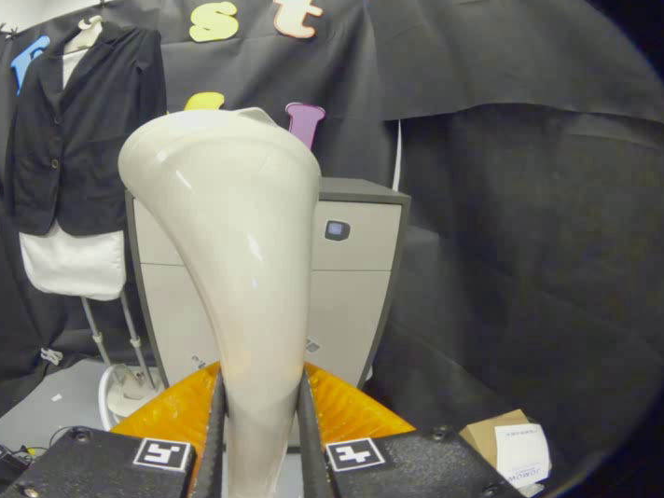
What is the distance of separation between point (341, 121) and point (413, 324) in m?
0.871

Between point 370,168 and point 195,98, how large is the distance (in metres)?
0.683

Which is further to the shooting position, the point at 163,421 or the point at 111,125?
the point at 111,125

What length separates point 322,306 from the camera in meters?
0.602

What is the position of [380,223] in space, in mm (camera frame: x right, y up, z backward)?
(93, 54, -566)

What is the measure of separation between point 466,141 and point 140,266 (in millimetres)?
848

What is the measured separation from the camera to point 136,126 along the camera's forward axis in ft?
1.625

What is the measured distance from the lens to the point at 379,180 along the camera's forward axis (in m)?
1.099

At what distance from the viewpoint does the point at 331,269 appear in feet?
1.910

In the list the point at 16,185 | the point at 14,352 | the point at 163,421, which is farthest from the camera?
the point at 14,352

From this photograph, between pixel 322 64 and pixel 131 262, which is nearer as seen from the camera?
pixel 131 262

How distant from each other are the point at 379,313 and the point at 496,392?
1.429 ft

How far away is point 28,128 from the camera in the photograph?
0.379 m

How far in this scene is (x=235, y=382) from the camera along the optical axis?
11.4 centimetres

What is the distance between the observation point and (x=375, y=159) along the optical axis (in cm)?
108.0

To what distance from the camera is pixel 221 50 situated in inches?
32.49

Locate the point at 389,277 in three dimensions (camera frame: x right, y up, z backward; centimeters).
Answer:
(11.9, -6.5, -61.8)

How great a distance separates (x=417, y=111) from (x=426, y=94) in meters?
0.077

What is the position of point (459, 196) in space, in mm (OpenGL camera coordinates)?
(362, 164, -792)

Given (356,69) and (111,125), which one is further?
(356,69)

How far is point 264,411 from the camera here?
0.111 metres

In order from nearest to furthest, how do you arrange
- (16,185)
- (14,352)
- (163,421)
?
(163,421), (16,185), (14,352)

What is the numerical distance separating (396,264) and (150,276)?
486 mm
